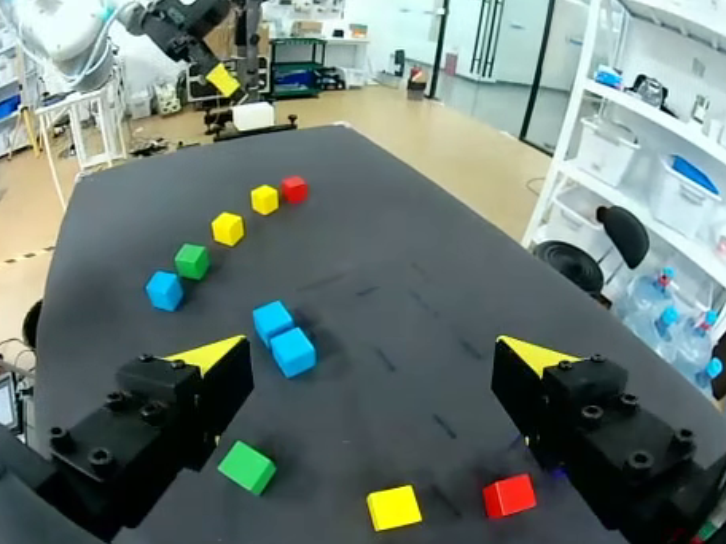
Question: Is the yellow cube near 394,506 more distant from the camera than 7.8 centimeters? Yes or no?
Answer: yes

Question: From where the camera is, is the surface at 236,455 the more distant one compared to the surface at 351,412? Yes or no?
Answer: no

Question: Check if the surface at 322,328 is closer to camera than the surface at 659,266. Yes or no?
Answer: yes

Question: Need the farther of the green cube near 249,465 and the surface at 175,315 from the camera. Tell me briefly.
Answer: That's the surface at 175,315.

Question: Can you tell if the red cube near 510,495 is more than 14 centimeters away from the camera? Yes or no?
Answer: yes

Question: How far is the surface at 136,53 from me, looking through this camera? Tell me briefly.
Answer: Its depth is about 244.7 centimeters.

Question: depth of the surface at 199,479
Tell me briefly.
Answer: About 21.3 centimeters from the camera.

